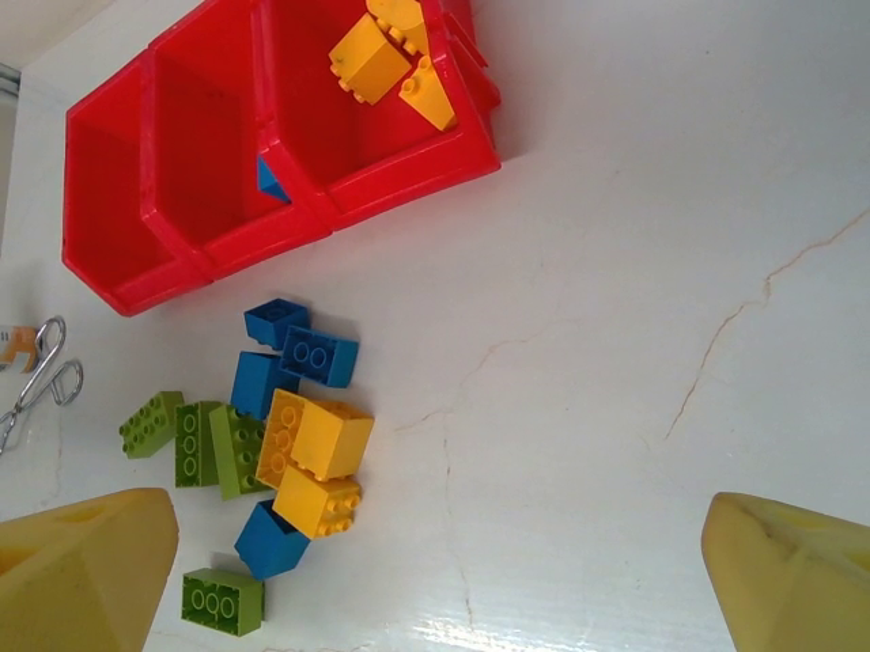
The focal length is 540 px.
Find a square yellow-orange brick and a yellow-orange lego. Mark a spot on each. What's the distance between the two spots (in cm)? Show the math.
Square yellow-orange brick: at (333, 433), depth ~ 32.0 cm
Yellow-orange lego: at (370, 67), depth ~ 34.6 cm
Difference in the image plane ~ 23.4 cm
Depth difference = 34.6 - 32.0 = 2.6 cm
Straight-line distance = sqrt(difference in the image plane**2 + depth difference**2) = sqrt(23.4**2 + 2.6**2) = 23.5 cm
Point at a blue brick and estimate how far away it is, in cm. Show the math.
Location: (261, 376)
Edge pixels: (259, 419), (271, 356)
Size in pixels = sqrt((271 - 259)**2 + (419 - 356)**2) = 64 px
Real size ~ 4.3 cm
Distance from the camera = focal length * real size / size in pixels = 540 * 4.3 / 64 = 36.3 cm
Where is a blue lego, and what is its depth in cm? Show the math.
Location: (269, 546)
Edge pixels: (248, 522), (291, 569)
Size in pixels = sqrt((291 - 248)**2 + (569 - 522)**2) = 64 px
Real size ~ 4.3 cm
Distance from the camera = focal length * real size / size in pixels = 540 * 4.3 / 64 = 36.3 cm
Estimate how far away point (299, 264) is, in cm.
39.9
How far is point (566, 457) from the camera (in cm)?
27.8
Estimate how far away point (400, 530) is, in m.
0.324
